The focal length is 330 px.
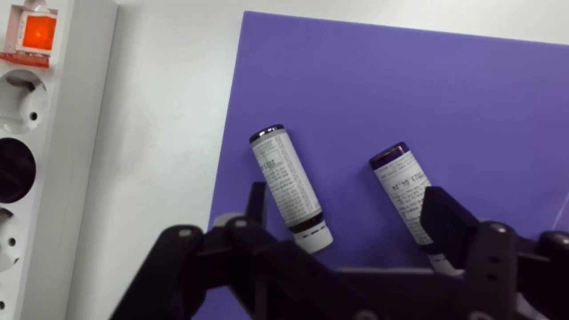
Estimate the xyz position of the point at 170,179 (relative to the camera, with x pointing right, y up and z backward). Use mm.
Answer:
(-81, -12, -226)

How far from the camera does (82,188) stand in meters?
0.23

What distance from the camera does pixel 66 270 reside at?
227 mm

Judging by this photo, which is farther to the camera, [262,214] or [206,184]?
[206,184]

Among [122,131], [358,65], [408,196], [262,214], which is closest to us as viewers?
[262,214]

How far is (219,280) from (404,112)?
6.01 inches

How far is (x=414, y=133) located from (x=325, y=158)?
0.06 meters

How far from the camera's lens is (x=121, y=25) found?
0.770 feet

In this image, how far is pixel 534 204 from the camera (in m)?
0.20

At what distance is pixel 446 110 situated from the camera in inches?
8.01

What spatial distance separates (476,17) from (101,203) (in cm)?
28.0

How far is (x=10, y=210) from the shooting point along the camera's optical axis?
0.648 feet

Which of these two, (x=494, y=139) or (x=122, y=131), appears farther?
(x=122, y=131)

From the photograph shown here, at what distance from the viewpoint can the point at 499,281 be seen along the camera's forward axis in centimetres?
8.4

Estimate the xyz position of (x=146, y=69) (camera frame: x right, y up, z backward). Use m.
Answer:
(-0.099, 0.065, -0.231)

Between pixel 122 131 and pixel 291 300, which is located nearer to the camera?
pixel 291 300

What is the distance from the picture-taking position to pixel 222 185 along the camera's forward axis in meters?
0.22

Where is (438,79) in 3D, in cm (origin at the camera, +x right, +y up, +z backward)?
(9.5, 5.1, -20.5)

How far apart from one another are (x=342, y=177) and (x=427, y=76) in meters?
0.08

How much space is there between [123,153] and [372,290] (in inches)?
8.01

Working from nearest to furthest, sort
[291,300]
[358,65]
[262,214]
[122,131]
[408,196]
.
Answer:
[291,300] → [262,214] → [408,196] → [358,65] → [122,131]

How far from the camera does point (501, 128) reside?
199 mm

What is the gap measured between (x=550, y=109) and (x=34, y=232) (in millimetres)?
321
